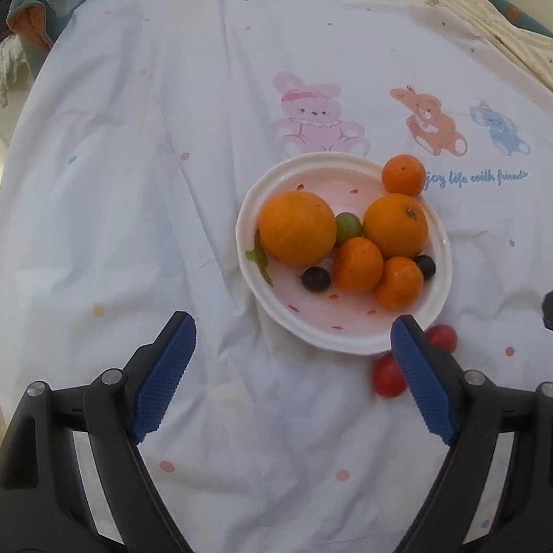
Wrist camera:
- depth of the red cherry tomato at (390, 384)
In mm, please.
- Looks like 196 millimetres.
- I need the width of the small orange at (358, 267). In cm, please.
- Just about 3.9 centimetres.
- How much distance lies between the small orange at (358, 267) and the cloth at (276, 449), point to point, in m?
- 0.150 metres
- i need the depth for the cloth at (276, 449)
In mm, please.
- Roughly 170 millimetres from the viewpoint.
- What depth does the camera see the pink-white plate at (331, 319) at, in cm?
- About 23.0 centimetres from the camera.
